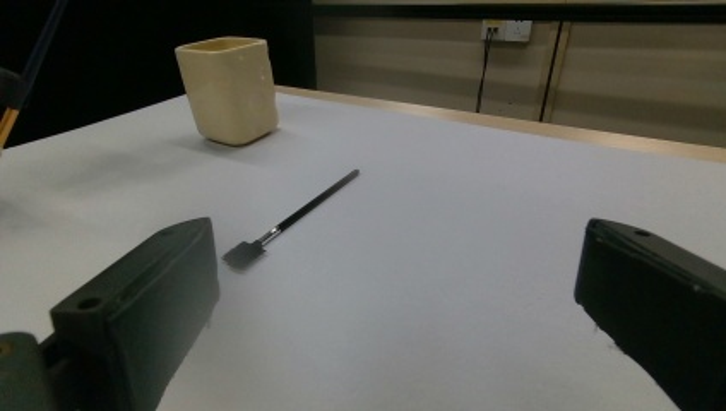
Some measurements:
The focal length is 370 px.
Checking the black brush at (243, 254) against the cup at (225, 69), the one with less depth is the black brush.
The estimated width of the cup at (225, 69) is 98mm.
